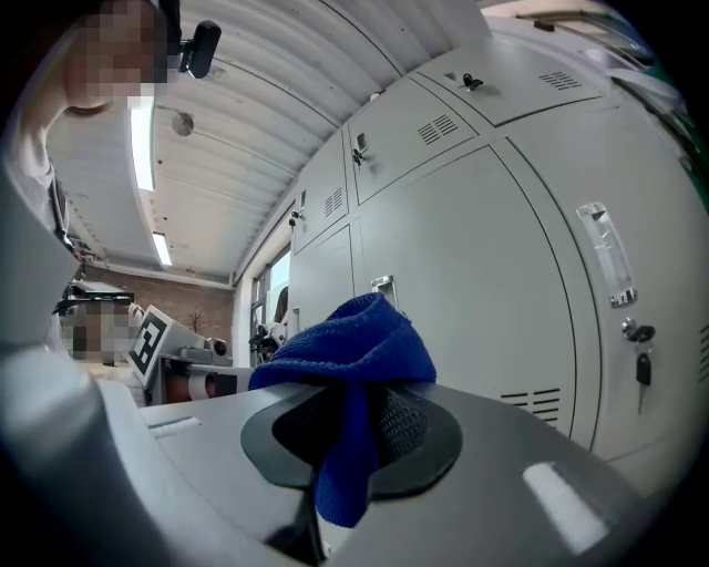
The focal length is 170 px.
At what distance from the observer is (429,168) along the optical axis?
23.3 centimetres

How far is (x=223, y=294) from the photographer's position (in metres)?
3.763

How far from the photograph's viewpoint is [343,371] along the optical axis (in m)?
0.080

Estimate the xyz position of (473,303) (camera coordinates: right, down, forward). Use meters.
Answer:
(0.138, 0.022, 0.170)

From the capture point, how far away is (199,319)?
3230 millimetres

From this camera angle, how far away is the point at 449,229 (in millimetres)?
202

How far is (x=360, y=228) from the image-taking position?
0.325 m

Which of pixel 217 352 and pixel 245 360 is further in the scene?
pixel 245 360

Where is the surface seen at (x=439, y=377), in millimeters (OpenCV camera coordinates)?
(105, 115, 180)

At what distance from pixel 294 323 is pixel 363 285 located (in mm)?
267

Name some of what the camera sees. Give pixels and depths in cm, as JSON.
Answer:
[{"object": "cloth", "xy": [351, 343], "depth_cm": 8.6}]

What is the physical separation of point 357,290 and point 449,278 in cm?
15.9

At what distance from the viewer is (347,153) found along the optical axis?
0.417 m

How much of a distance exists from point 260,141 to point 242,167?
0.413 m

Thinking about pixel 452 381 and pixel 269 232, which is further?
pixel 269 232

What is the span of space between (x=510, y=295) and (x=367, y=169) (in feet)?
1.209

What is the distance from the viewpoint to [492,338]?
0.148 meters
